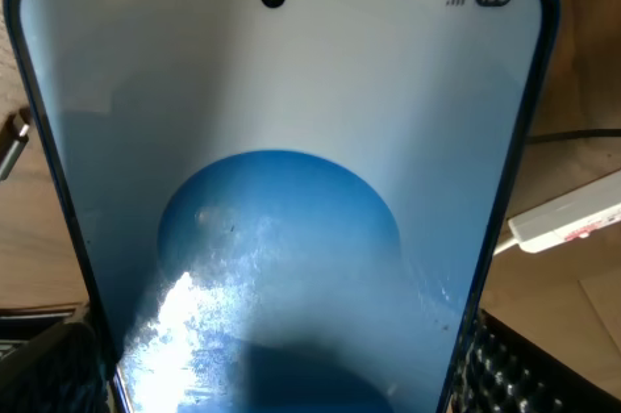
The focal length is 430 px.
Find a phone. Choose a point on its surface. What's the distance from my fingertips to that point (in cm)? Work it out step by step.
Where the fingertips would meet: pixel (282, 332), depth ≈ 9.5 cm
Phone: pixel (284, 94), depth ≈ 6.7 cm
Ahead = object depth - fingertip depth = 6.7 - 9.5 = -2.8 cm
Right of the fingertips ≈ 0.1 cm
Down from the fingertips ≈ -4.7 cm
Total distance = sqrt(ahead^2 + right^2 + down^2) = sqrt((-2.8)^2 + 0.1^2 + (-4.7)^2) = 5.5 cm
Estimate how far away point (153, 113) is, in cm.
6.9
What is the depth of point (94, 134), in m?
0.071
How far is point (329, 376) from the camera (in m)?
0.095
